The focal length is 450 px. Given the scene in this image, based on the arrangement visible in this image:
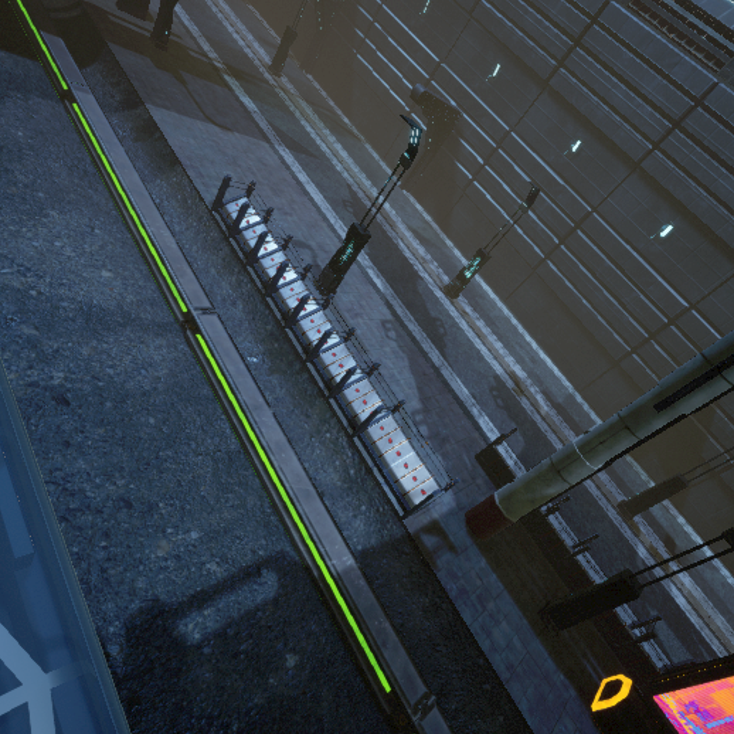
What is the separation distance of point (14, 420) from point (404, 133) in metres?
24.9

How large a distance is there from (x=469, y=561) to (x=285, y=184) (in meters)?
15.3

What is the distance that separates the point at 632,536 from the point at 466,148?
20032 millimetres

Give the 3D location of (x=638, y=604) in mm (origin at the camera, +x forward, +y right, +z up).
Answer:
(13098, 8292, -7239)

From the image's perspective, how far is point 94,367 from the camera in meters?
10.1

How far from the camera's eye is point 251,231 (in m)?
13.9

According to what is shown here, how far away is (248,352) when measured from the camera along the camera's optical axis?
41.0ft

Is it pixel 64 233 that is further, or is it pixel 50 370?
pixel 64 233

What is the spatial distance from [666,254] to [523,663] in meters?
17.1

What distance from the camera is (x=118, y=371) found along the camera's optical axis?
33.9 feet

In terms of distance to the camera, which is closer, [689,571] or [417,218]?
[689,571]

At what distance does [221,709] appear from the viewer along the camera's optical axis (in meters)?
7.30

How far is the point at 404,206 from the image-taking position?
24819 millimetres

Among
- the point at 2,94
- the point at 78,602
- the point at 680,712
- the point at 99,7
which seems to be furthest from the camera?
the point at 99,7

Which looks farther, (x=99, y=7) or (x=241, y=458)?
(x=99, y=7)

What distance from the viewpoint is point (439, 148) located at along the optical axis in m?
25.1

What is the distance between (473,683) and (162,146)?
58.4 ft

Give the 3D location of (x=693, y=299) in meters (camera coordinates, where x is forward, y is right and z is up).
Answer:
(17.97, 13.53, 2.77)

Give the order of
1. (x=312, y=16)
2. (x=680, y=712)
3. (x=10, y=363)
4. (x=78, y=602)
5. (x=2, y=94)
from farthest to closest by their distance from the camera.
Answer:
1. (x=312, y=16)
2. (x=2, y=94)
3. (x=680, y=712)
4. (x=10, y=363)
5. (x=78, y=602)

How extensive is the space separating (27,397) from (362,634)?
25.5ft

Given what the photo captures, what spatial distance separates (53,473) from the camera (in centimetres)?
832

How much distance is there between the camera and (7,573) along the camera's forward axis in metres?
3.77

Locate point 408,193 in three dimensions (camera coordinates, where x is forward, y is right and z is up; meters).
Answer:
(26.73, 2.54, 10.12)
